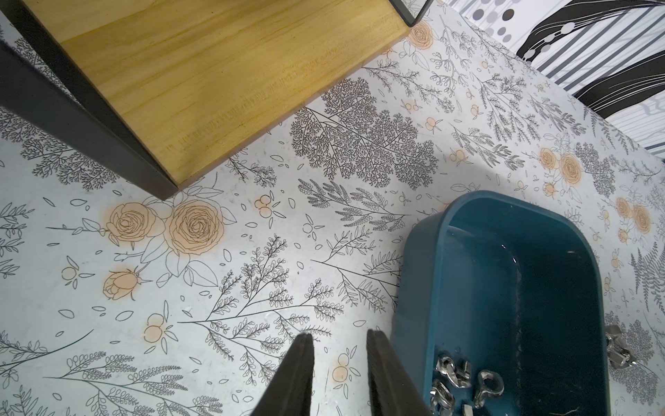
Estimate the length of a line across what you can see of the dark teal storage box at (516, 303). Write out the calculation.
Actual span ≈ 16.8 cm
Edge pixels: (398, 303), (602, 303)
Span in pixels = 602 - 398 = 204 px
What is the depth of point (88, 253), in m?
0.154
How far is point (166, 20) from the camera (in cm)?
18.1
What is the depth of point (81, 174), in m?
0.160
